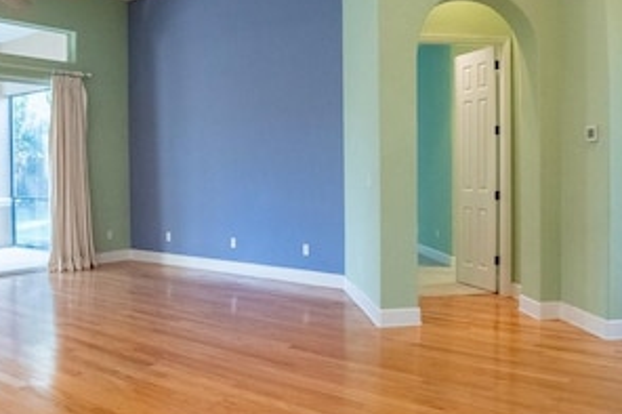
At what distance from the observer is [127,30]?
819 centimetres

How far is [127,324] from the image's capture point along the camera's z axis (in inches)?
192

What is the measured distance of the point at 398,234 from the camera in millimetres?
4643

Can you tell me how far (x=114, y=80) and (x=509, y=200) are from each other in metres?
5.56

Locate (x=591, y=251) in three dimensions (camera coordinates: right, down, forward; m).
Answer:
(2.17, 0.33, 4.35)

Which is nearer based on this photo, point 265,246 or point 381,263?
point 381,263

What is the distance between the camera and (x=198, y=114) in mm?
7392

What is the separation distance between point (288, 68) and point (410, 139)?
2354mm

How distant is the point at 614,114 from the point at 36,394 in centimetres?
424

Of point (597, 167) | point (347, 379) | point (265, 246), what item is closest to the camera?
point (347, 379)

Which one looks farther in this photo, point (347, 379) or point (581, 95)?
point (581, 95)

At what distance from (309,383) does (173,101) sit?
5187 mm

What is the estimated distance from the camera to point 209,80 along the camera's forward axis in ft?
23.7

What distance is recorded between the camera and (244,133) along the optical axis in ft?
22.7

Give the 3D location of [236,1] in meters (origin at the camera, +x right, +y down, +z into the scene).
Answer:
(-0.88, -2.49, 6.90)

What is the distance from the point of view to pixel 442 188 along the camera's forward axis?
8029 mm

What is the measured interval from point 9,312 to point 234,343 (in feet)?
7.89

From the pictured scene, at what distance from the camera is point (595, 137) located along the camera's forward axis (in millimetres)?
4253

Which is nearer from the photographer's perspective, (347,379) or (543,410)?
(543,410)

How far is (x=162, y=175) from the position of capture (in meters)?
7.92

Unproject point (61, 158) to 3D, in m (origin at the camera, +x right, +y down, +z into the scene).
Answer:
(-3.13, -0.63, 7.44)

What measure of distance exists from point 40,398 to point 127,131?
18.0ft

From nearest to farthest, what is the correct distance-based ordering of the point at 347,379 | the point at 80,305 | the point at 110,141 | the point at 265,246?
the point at 347,379 → the point at 80,305 → the point at 265,246 → the point at 110,141
